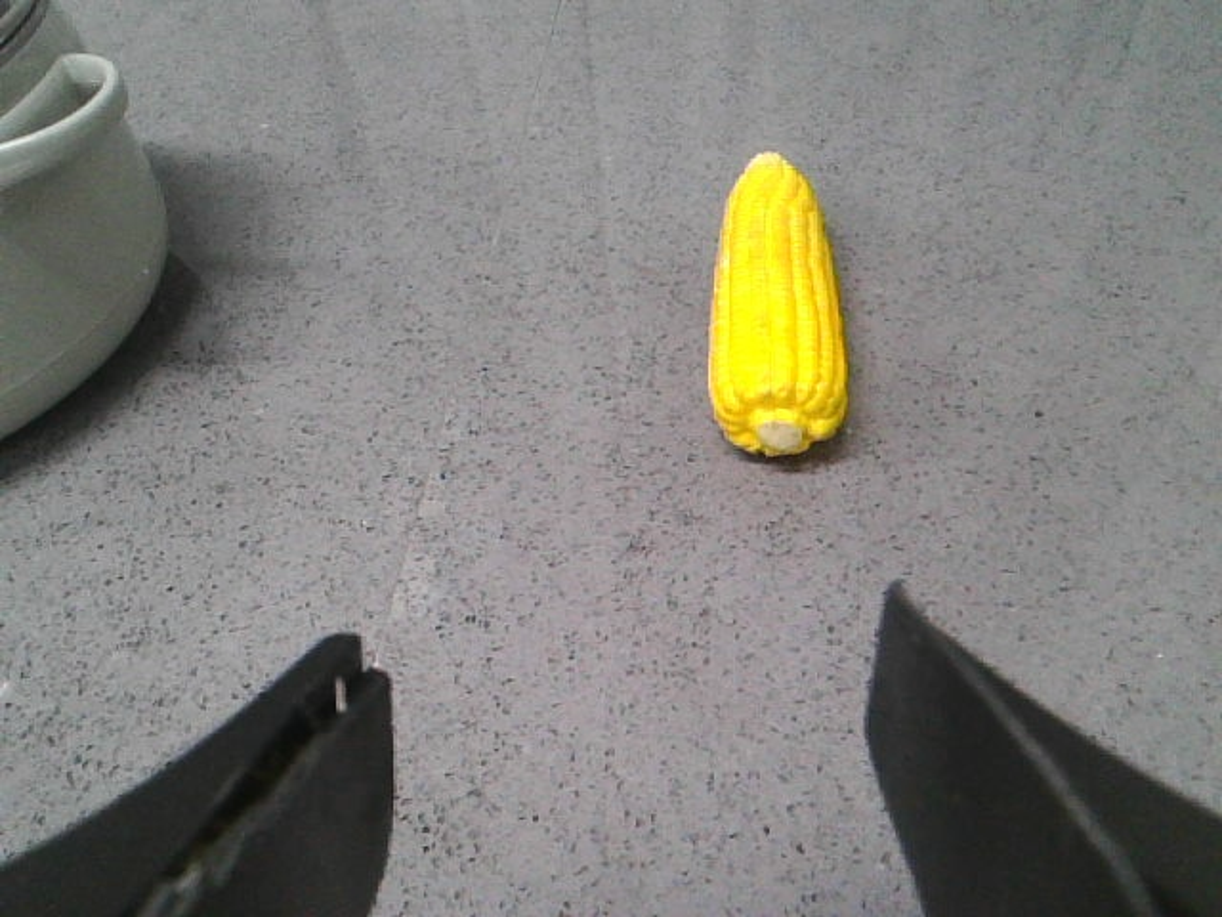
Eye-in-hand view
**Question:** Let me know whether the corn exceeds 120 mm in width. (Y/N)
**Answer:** N

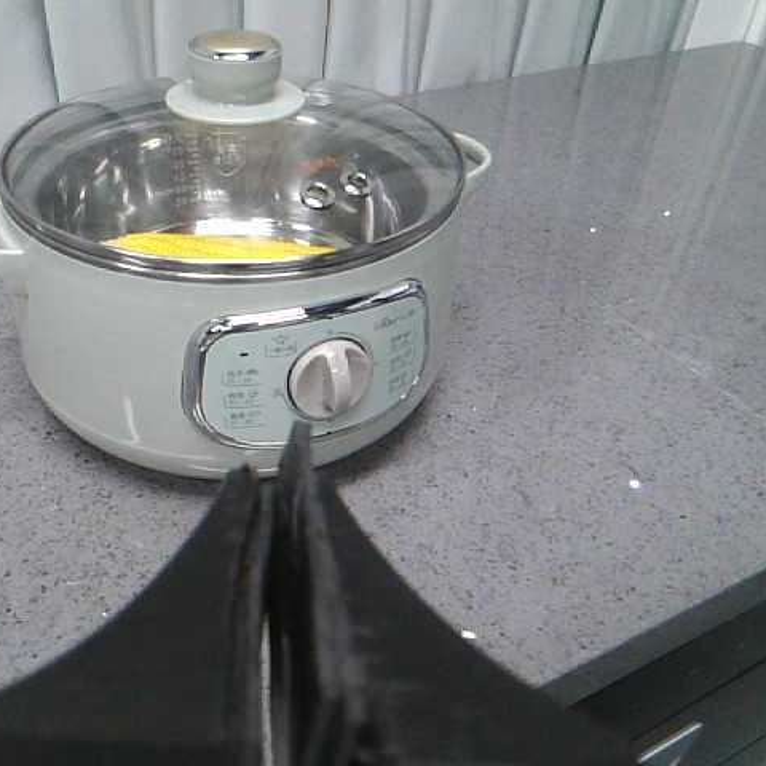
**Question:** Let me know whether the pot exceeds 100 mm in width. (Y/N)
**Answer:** Y

